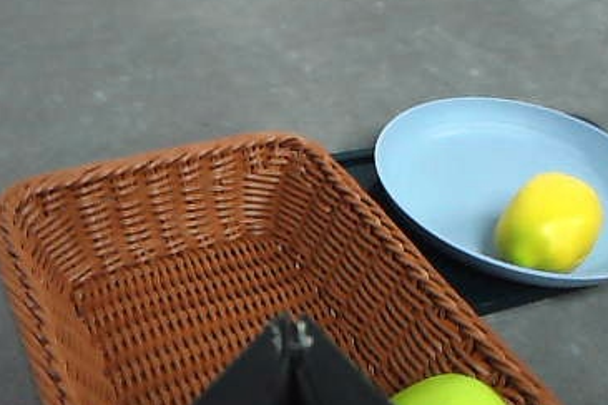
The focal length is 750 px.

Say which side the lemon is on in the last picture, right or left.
right

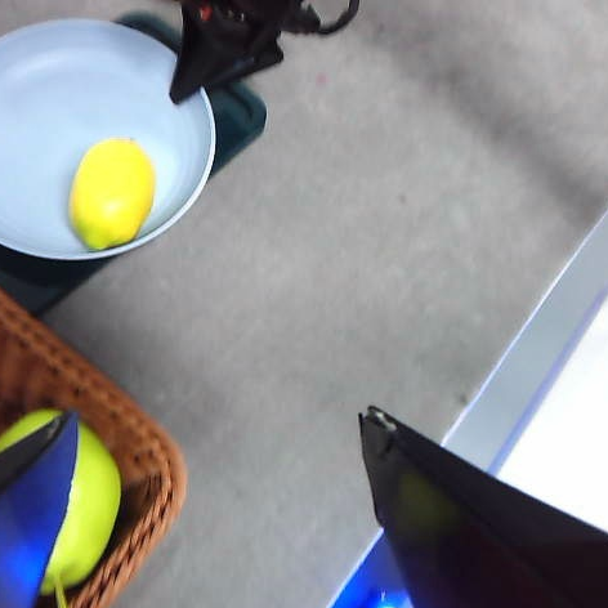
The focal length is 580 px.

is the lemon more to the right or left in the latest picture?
left

